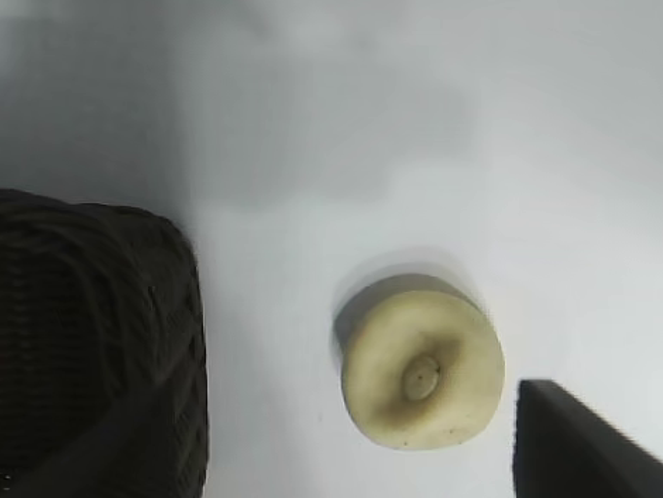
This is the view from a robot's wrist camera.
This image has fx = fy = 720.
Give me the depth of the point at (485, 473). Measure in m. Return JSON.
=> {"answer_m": 0.313}
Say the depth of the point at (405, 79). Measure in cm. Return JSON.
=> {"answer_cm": 29.4}
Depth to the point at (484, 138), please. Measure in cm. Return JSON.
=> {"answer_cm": 29.3}
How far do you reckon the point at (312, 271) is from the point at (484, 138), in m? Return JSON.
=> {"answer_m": 0.091}
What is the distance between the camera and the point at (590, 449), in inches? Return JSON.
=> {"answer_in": 3.7}
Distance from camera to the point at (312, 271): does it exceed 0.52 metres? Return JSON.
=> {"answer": false}
